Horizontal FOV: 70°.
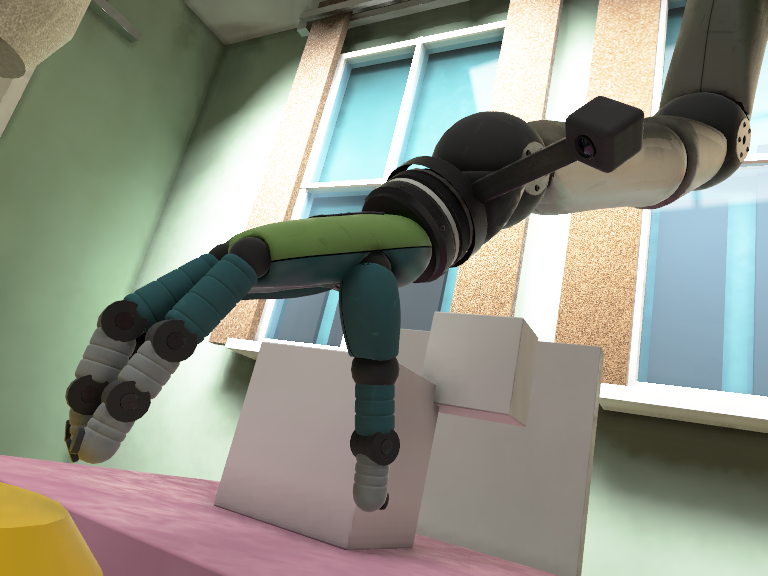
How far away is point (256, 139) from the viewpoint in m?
2.82

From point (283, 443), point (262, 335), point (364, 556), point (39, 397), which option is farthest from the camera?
point (39, 397)

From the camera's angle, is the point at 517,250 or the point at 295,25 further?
the point at 295,25

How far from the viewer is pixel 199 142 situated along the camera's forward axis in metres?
3.05

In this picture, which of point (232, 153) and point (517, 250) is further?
point (232, 153)

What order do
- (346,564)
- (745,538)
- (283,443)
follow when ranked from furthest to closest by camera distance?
1. (745,538)
2. (283,443)
3. (346,564)

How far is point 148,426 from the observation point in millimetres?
2414

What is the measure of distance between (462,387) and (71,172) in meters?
2.57

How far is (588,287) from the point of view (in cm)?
160.6

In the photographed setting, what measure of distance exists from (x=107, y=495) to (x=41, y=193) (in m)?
2.44

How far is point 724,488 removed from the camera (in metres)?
1.40

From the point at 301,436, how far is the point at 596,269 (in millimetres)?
1332

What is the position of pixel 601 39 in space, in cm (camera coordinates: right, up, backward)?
(75.3, 86.0, -190.8)

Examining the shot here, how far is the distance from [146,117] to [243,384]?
1.56m

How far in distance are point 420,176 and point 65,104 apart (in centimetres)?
276.1

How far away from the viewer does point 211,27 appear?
125.24 inches

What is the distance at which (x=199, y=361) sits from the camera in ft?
7.94

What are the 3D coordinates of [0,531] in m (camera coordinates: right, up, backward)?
(-0.106, -0.067, -0.152)

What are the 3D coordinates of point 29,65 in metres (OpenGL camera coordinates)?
(-1.251, 0.785, -1.946)

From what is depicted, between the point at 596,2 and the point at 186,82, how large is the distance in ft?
7.01

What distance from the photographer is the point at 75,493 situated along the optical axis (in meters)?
0.41

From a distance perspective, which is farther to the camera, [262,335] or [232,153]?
[232,153]

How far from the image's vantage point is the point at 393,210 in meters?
0.29
